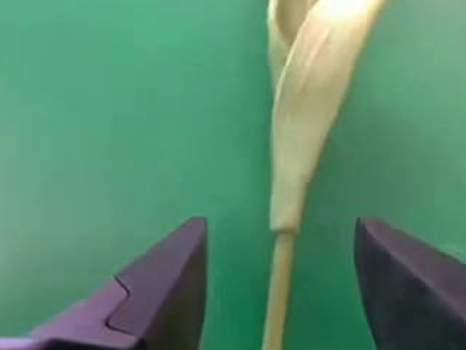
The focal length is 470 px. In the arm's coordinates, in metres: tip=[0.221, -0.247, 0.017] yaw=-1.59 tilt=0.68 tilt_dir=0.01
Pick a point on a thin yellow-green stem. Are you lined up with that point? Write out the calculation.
Thin yellow-green stem: pixel (281, 271)
Going straight down, the gripper lands at: (289, 251)
Gap right in the picture ≈ -0.003 m
Gap up in the picture ≈ -0.006 m
Picture right, in the arm's axes = (cos(yaw), sin(yaw)) = (cos(-1.59), sin(-1.59)) = (-0.019, -1.000)
Picture up, in the arm's axes = (-sin(yaw), cos(yaw)) = (1.000, -0.019)
Move = gap right * picture right + gap up * picture up = -0.003 * (-0.019, -1.000) + (-0.006) * (1.000, -0.019) = (-0.006, 0.003) m
New position = tip + move = (0.221, -0.247) + (-0.006, 0.003) = (0.215, -0.244) m
Distance to move = sqrt((-0.006)^2 + 0.003^2) = 0.007 m
Lined up (within 0.02 m)? 0.007 < 0.02, so yes
